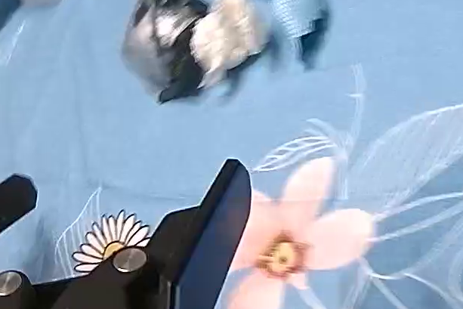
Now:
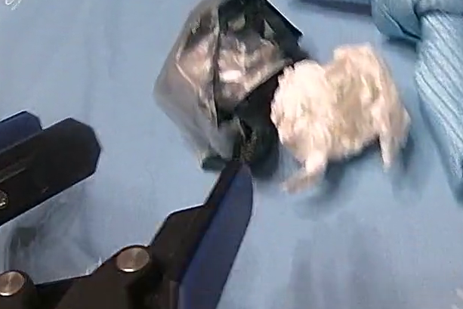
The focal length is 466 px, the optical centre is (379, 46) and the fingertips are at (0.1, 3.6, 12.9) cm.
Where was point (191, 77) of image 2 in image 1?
[141, 39]
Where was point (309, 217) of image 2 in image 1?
[222, 106]
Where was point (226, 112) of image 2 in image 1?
[163, 50]
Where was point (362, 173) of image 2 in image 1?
[250, 71]
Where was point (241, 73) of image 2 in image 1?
[170, 28]
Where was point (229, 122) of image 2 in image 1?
[165, 54]
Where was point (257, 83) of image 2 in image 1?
[180, 31]
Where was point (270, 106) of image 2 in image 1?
[189, 42]
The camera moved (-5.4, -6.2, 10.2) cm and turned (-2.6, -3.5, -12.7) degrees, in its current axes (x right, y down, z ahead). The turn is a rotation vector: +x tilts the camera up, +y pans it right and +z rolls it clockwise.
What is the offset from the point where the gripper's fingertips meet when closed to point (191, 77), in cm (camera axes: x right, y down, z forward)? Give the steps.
Same point in image 1: (141, 39)
Lens distortion: too large to triangulate
Depth ≈ 17.4 cm
Right of the camera ≈ -7.5 cm
Down from the camera ≈ 1.2 cm
Offset = (right, down, depth) - fingertips = (-7.5, 1.2, 17.4) - (0.1, 3.6, 12.9) = (-7.6, -2.4, 4.5) cm
Between the fingers? no
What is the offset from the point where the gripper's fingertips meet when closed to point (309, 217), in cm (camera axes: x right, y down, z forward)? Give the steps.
Same point in image 1: (222, 106)
Lens distortion: noticeable, but triangulation still works here
Corrected for the turn = (222, 106) rotated by (2.6, 3.5, 12.7) degrees = (247, 52)
Shift in y = 52 - 217 = -165 px
Pixels from centre = 52 - 46 = 6 px
Depth = (focal length × move down - pixels from centre × move ahead) / shift = (466 × (-6.2) - 6 × 10.2) / (-165) = (-2889.2 - 61.2) / (-165) = -2950.4 / (-165) = 17.9 cm
Right of the camera ≈ -2.9 cm
Down from the camera ≈ 7.0 cm
Offset = (right, down, depth) - fingertips = (-2.9, 7.0, 17.9) - (0.1, 3.6, 12.9) = (-3.0, 3.4, 5.0) cm
Between the fingers? no
